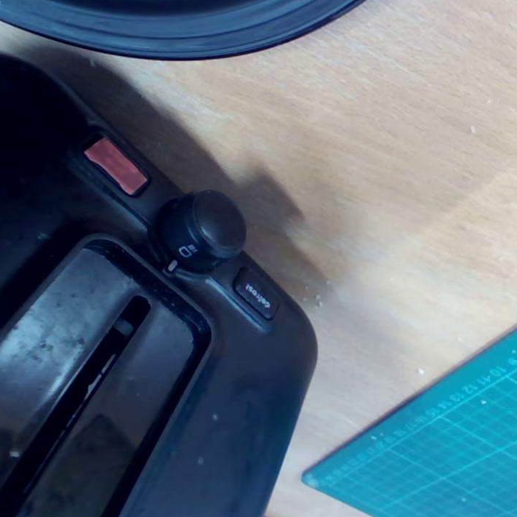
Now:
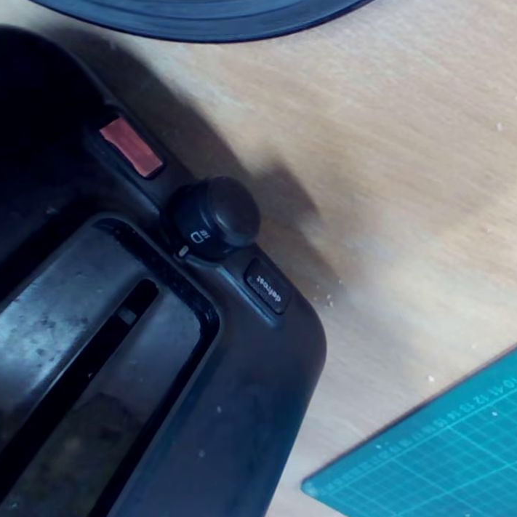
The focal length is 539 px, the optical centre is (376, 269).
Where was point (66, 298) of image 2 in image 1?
[62, 321]
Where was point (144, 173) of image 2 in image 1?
[130, 191]
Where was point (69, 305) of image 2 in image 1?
[65, 327]
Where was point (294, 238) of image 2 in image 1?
[280, 243]
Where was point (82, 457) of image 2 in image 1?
[86, 471]
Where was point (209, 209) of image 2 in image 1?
[195, 224]
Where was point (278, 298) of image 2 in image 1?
[267, 304]
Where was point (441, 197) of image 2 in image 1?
[421, 198]
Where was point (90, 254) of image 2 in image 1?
[82, 274]
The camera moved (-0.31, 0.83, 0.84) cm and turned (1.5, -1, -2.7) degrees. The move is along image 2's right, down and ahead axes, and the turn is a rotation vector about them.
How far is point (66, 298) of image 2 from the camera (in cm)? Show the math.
In image 1: (62, 321)
Lens distortion: too large to triangulate
Depth by eye ≈ 19.7 cm
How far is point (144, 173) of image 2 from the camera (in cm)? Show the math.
In image 1: (130, 191)
Lens distortion: small
Without the rotation = (130, 191) rotated by (-1.5, 1, 2.7) degrees = (146, 195)
Shift in y = 195 - 173 = 22 px
Pixels from centre = 195 - 269 = -74 px
Depth = (focal length * move down - pixels from centre * move ahead) / shift = (539 * 0.83 - (-74) * 0.84) / 22 = (447.37 - (-62.16)) / 22 = 509.53 / 22 = 23.2 cm
